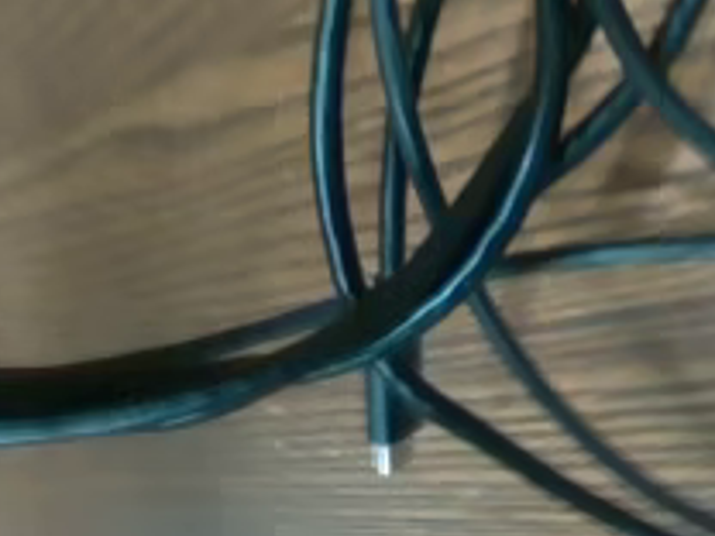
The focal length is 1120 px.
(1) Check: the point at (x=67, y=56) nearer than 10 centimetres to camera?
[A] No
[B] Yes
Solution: A
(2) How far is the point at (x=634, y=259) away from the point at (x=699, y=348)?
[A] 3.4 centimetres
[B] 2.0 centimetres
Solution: B
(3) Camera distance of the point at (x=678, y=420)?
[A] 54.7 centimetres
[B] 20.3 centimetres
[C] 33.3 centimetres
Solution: B
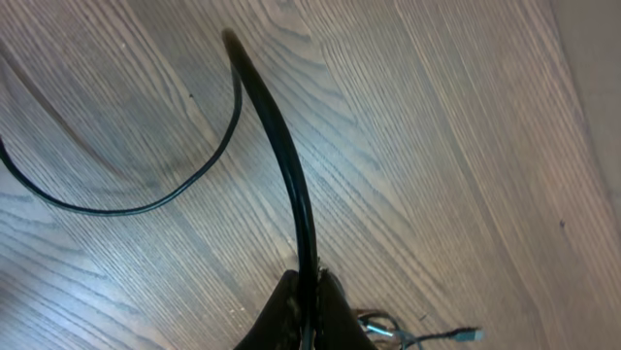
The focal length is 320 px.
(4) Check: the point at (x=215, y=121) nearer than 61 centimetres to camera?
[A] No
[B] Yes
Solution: B
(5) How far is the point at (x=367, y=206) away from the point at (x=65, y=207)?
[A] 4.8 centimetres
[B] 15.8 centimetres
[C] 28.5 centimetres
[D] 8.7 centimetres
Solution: C
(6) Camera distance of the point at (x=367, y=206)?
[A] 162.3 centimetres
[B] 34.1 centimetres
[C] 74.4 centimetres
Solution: B
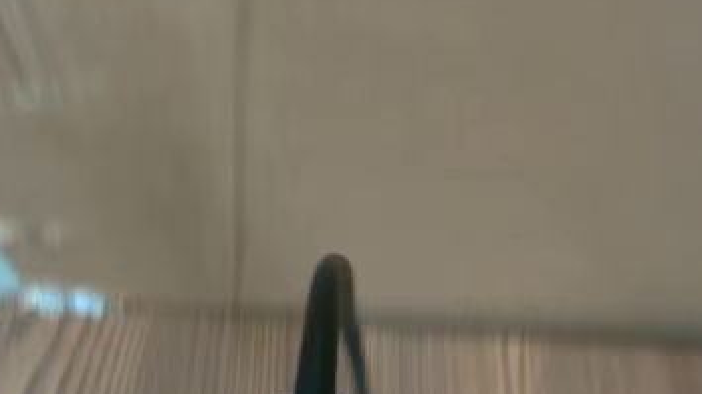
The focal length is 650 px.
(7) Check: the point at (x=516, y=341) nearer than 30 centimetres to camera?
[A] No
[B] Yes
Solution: A
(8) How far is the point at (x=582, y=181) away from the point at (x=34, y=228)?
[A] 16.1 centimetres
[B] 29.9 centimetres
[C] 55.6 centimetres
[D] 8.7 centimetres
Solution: B
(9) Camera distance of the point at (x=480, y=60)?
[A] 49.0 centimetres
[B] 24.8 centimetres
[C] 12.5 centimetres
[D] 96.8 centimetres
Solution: B
